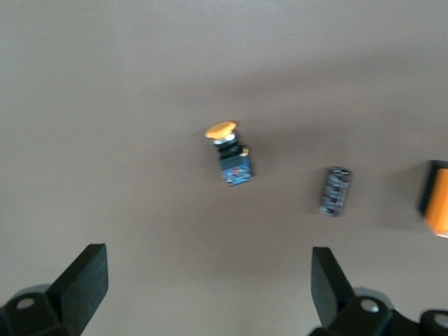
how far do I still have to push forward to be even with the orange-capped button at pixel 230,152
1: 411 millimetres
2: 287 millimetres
2: 287 millimetres
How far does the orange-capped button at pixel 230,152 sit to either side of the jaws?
Right 7 millimetres.
